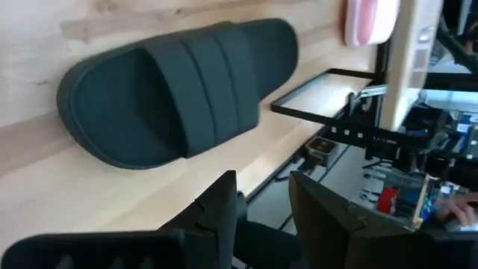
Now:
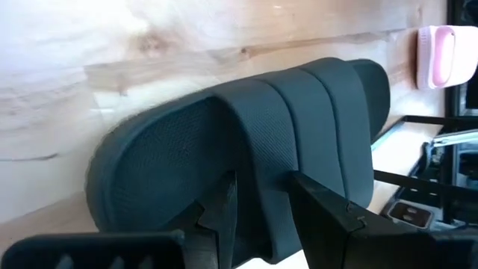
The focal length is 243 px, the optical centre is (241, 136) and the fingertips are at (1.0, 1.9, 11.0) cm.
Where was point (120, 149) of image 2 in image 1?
[76, 82]
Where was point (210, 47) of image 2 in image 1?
[152, 8]
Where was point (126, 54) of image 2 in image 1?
[88, 13]
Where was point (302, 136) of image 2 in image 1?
[206, 81]
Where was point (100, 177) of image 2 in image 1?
[67, 99]
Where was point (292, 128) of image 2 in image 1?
[198, 75]
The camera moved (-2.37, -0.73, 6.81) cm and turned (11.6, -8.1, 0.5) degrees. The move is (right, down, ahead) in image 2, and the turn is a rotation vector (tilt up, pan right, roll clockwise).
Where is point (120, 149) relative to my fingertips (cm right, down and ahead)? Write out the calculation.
Same point in image 1: (76, 82)
Lens distortion: too large to triangulate
Depth by eye ≈ 9.4 cm
Right of the camera = (x - centre x) · depth / focal length = (120 - 241) · 9.4 / 243 = -4.7 cm
Down from the camera = (y - centre y) · depth / focal length = (149 - 136) · 9.4 / 243 = 0.5 cm
From the fingertips = (right, down, depth) - fingertips = (-4.7, 0.5, 9.4) - (1.0, 1.9, 11.0) = (-5.7, -1.4, -1.6) cm
Between the fingers? no
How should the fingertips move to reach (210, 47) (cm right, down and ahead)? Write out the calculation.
Same point in image 1: (152, 8)
Lens distortion: small, but the point shifts too little to triangulate reliably
Depth by eye ≈ 13.3 cm
Right of the camera = (x - centre x) · depth / focal length = (210 - 241) · 13.3 / 243 = -1.7 cm
Down from the camera = (y - centre y) · depth / focal length = (47 - 136) · 13.3 / 243 = -4.9 cm
From the fingertips = (right, down, depth) - fingertips = (-1.7, -4.9, 13.3) - (1.0, 1.9, 11.0) = (-2.7, -6.8, 2.3) cm
Between the fingers? no
